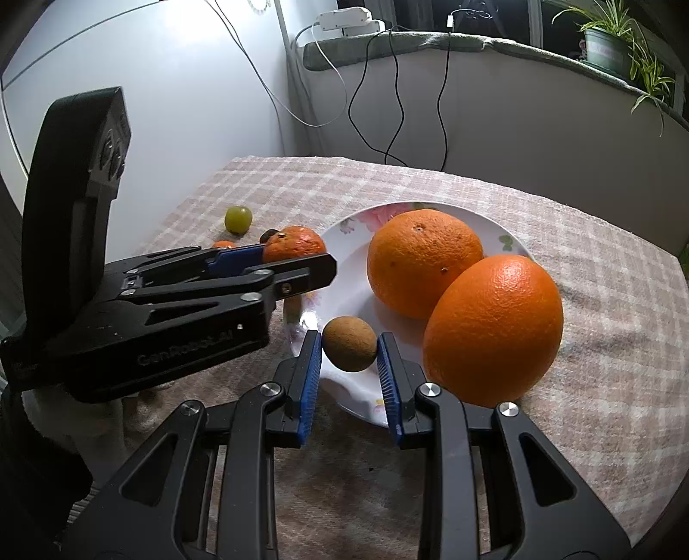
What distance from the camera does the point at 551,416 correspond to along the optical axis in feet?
0.362

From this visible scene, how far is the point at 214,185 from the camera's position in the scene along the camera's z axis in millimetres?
390

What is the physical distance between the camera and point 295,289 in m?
0.122

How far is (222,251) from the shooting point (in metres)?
0.149

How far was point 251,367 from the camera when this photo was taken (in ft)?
0.562

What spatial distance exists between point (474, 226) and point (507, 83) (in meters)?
0.415

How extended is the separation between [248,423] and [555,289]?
127mm

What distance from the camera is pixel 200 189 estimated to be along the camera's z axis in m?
0.393

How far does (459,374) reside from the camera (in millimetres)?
92

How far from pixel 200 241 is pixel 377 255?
237 millimetres

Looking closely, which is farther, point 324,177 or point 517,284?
point 324,177

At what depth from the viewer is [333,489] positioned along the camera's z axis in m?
0.111

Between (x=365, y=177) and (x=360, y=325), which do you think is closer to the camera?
(x=360, y=325)

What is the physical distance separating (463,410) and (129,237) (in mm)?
487

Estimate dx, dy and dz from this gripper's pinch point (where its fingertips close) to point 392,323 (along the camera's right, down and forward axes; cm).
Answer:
(3.1, -0.2, 4.8)

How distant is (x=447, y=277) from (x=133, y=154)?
18.45 inches

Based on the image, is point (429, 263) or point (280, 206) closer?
point (429, 263)

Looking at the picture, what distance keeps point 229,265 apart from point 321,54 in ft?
1.893

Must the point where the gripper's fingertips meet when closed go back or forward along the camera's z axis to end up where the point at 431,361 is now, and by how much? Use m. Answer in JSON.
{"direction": "back", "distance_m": 0.023}

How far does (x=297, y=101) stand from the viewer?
1.923ft

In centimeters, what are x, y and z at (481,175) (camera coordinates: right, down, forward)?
(31.0, -22.4, 52.5)

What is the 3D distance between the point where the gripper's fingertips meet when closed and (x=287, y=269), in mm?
48

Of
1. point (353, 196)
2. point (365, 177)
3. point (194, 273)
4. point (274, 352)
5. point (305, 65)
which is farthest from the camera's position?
point (305, 65)

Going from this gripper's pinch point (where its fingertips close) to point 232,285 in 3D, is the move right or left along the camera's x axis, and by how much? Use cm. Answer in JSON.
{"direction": "left", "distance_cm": 4.4}

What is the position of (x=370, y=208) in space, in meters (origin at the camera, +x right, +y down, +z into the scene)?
(0.020, -0.053, 0.216)

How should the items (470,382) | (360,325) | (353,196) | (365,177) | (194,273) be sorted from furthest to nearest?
(365,177), (353,196), (194,273), (360,325), (470,382)

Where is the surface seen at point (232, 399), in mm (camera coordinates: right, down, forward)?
(-78, 88, 156)
